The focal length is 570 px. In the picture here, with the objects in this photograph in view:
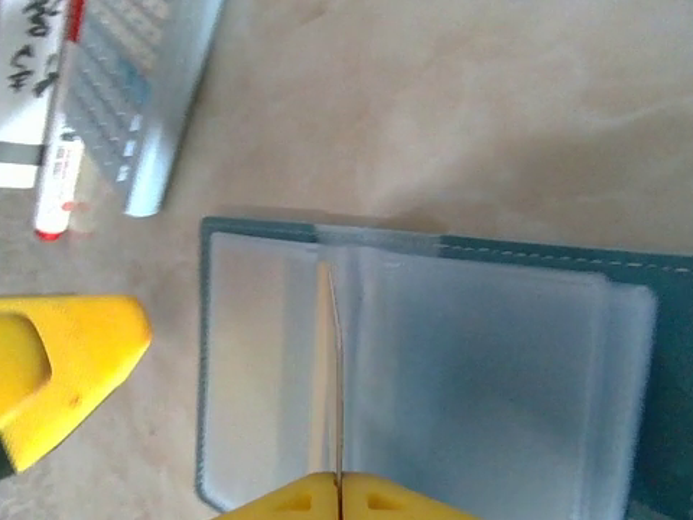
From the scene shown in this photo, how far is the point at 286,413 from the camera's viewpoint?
0.543 ft

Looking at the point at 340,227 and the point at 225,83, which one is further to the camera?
the point at 225,83

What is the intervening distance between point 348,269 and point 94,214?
0.606 ft

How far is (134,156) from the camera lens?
0.210 metres

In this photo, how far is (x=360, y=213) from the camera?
154 mm

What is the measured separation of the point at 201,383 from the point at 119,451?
0.330ft

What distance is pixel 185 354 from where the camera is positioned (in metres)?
0.221

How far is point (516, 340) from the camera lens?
10.9cm

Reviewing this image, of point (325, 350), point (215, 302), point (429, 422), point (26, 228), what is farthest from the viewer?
point (26, 228)

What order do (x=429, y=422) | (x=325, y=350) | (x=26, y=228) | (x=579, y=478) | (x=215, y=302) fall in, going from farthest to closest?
(x=26, y=228), (x=215, y=302), (x=325, y=350), (x=429, y=422), (x=579, y=478)

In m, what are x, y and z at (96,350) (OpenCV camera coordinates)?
(-0.075, 0.027, 0.167)

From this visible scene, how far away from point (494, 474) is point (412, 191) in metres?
0.068

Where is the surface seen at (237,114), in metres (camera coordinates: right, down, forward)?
(-0.036, -0.048, 0.191)

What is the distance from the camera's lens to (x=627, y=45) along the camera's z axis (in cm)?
10.6

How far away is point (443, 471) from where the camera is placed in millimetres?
122

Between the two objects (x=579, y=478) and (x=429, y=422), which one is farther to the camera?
(x=429, y=422)

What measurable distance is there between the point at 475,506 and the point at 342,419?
0.041 metres

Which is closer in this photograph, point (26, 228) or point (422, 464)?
point (422, 464)

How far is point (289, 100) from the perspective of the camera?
173 mm

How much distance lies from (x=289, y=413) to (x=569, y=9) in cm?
12.3

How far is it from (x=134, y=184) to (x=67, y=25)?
10.0 centimetres

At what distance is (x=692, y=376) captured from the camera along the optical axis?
92mm

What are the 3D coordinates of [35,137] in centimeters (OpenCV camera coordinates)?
(-15.5, -6.1, 28.0)
